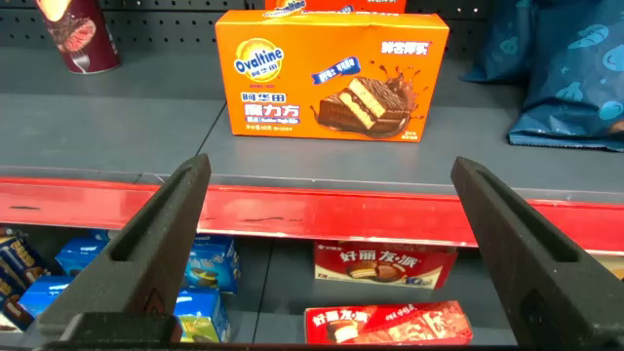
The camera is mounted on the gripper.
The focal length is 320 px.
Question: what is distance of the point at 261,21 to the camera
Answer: 235 mm.

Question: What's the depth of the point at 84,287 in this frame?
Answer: 68 mm.

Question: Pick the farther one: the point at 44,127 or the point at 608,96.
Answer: The point at 44,127.

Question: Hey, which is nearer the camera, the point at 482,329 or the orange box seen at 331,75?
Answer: The orange box seen at 331,75.

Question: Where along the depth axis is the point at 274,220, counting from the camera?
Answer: 253 mm.

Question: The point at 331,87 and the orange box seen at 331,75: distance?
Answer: 10 mm.

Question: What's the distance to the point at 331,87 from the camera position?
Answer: 260 mm.

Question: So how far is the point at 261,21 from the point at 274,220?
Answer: 151 mm.

